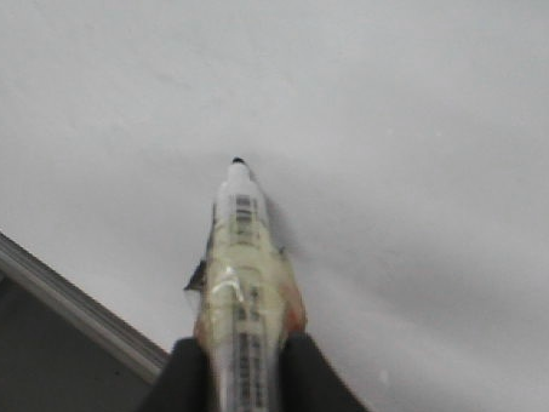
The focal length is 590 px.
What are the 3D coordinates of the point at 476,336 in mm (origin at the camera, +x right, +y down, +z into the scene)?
(55, 36, 166)

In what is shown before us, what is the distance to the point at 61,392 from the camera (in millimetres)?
1093

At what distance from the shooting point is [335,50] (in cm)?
15.6

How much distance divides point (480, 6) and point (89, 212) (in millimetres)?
162

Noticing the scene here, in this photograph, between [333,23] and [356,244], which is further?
[356,244]

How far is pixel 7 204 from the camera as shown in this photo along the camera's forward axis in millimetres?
262

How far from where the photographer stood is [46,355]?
1129mm

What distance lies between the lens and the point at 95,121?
0.21 meters

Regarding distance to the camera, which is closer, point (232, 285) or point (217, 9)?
point (232, 285)

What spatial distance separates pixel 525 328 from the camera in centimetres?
15.8

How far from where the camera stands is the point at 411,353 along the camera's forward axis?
179 millimetres

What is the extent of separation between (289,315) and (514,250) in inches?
2.60

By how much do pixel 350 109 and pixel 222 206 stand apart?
0.144ft

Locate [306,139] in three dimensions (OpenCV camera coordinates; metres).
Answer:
(0.009, -0.019, 0.171)

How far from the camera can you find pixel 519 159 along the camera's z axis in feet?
0.47

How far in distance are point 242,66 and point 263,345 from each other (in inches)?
3.72

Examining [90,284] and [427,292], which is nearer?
[427,292]

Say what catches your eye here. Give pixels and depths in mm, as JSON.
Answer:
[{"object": "marker", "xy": [241, 293], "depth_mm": 116}, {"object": "board", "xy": [435, 87], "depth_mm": 146}]
